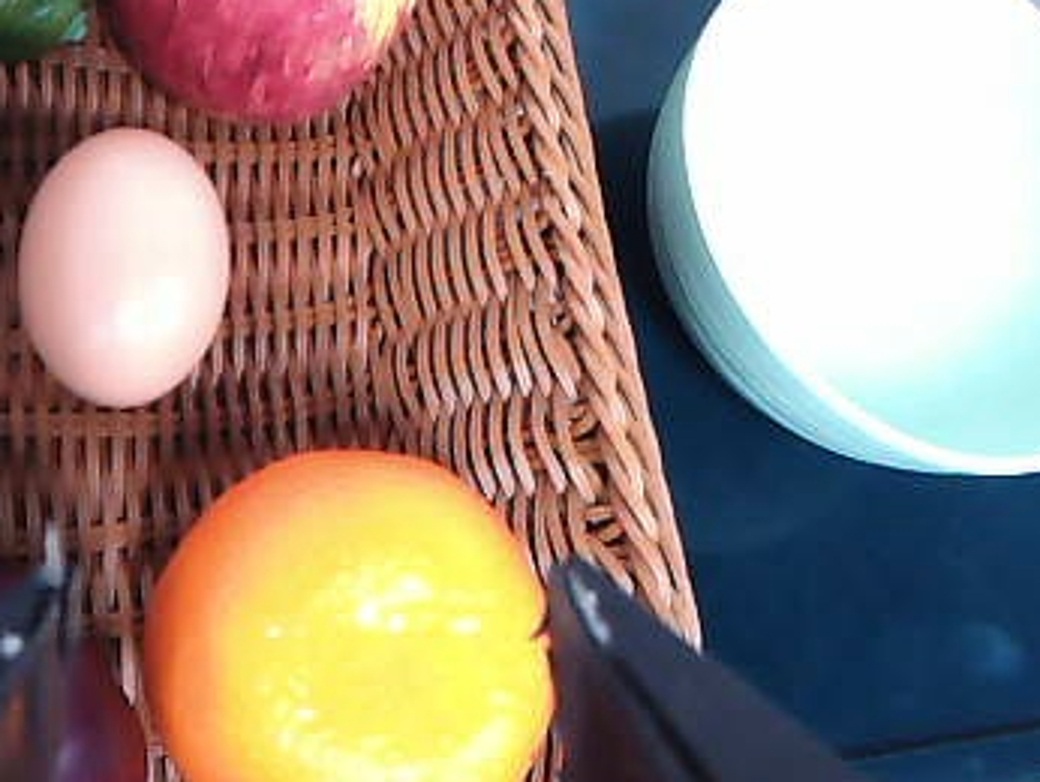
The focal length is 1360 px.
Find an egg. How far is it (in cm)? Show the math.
Pixel: (124, 230)
Opposite edges: (124, 127), (124, 404)
Apparent size = 404 - 127 = 277 px
Real size ≈ 5.8 cm
Distance = focal length · real size / apparent size = 1360 · 5.8 / 277 = 28.5 cm
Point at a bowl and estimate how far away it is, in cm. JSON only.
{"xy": [912, 233], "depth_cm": 38.8}
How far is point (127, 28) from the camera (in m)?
0.303
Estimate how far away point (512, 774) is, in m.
0.245
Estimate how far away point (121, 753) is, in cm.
23.1
